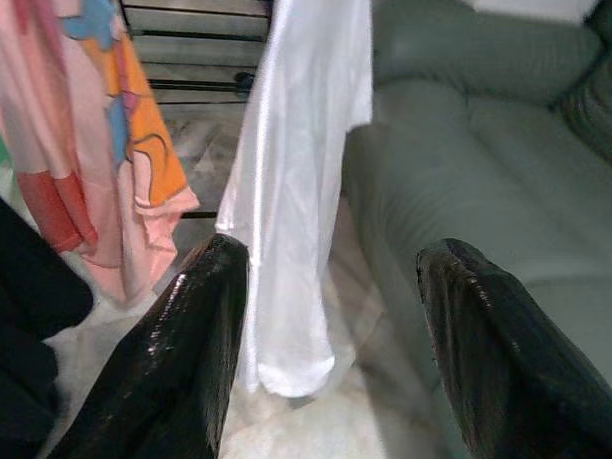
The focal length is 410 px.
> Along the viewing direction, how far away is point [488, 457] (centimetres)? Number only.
7.0
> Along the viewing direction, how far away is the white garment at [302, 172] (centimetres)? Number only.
47.4
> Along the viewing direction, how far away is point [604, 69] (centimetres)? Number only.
88.8
